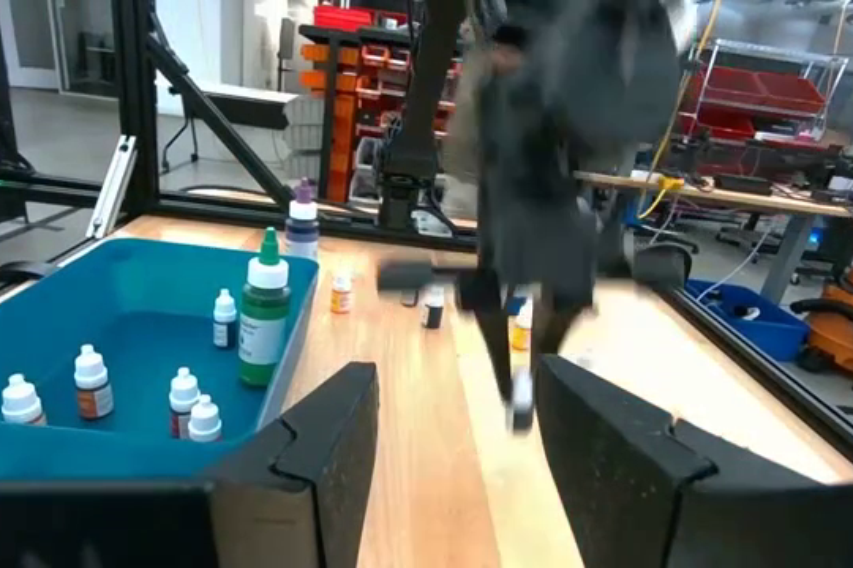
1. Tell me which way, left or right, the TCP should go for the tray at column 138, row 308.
Left, I think.
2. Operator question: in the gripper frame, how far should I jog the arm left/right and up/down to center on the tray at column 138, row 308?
Move the gripper 25.5 centimeters left and 12.3 centimeters down.
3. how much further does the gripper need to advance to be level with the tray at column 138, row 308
I'd say 32.5 centimeters.
